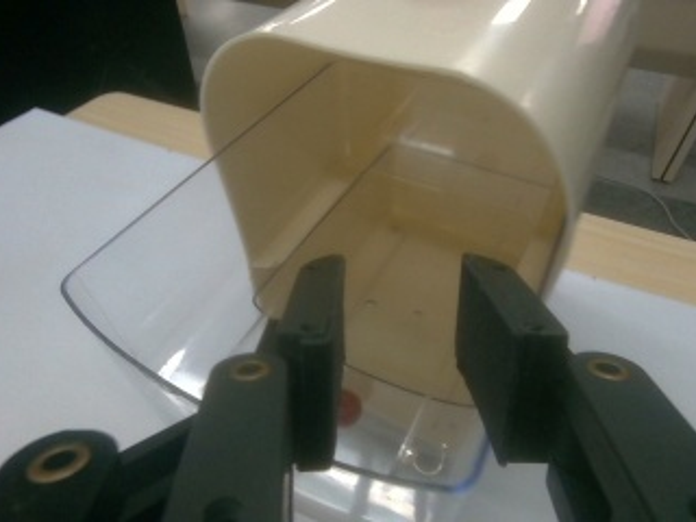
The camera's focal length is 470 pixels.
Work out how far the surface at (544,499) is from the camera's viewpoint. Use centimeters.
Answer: about 24.1 centimeters
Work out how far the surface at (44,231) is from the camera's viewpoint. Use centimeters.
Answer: about 39.4 centimeters
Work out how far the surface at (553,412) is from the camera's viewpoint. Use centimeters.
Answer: about 7.3 centimeters
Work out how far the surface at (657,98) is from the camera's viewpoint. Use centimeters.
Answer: about 174.2 centimeters
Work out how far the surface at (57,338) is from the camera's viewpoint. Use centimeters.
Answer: about 32.2 centimeters
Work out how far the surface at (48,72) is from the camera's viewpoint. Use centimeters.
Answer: about 109.1 centimeters
